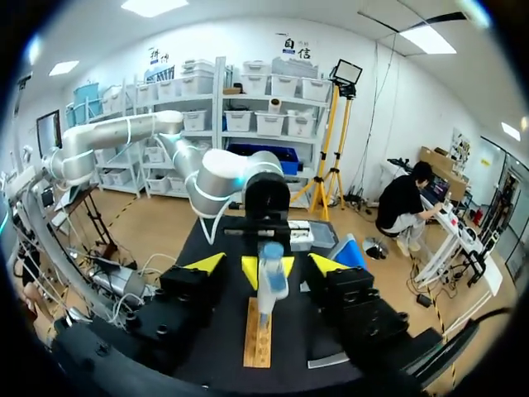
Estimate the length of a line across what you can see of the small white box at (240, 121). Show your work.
Physical size ≈ 25.0 cm
Edges: (226, 121), (250, 121)
Size in the image = 250 - 226 = 24 px
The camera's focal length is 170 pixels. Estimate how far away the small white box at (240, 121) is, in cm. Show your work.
Depth = focal length · physical size / size in the image = 170 · 25.0 / 24 = 177.1 cm
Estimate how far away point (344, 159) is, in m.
2.37
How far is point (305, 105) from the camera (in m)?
1.92
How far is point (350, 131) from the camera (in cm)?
215.4
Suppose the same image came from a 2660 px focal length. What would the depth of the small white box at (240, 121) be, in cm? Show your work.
Depth = focal length · physical size / size in the image = 2660 · 25.0 / 24 = 2770.8 cm
